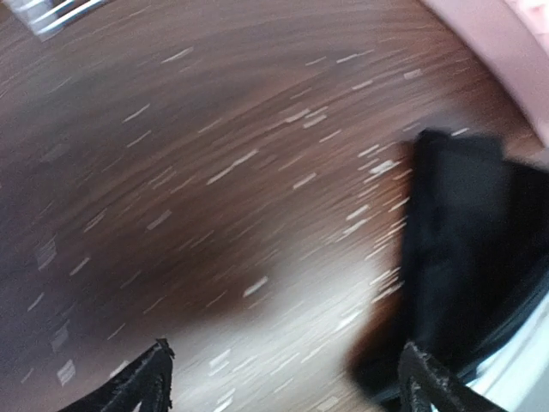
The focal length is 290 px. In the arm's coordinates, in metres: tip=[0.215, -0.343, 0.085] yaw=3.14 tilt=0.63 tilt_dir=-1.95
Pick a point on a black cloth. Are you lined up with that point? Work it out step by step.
Black cloth: pixel (475, 257)
Spot straight below the gripper: (254, 317)
Error right in the picture ~ 0.159 m
Error up in the picture ~ 0.031 m
Picture right, in the arm's axes = (cos(yaw), sin(yaw)) = (cos(3.14), sin(3.14)) = (-1.000, 0.002)
Picture up, in the arm's axes = (-sin(yaw), cos(yaw)) = (-0.002, -1.000)
Move = error right * picture right + error up * picture up = 0.159 * (-1.000, 0.002) + 0.031 * (-0.002, -1.000) = (-0.159, -0.031) m
Goal = tip + move = (0.215, -0.343) + (-0.159, -0.031) = (0.056, -0.374) m
Length of the move = sqrt((-0.159)**2 + (-0.031)**2) = 0.162 m
Lined up (within 0.02 m)? 0.162 >= 0.02, so no
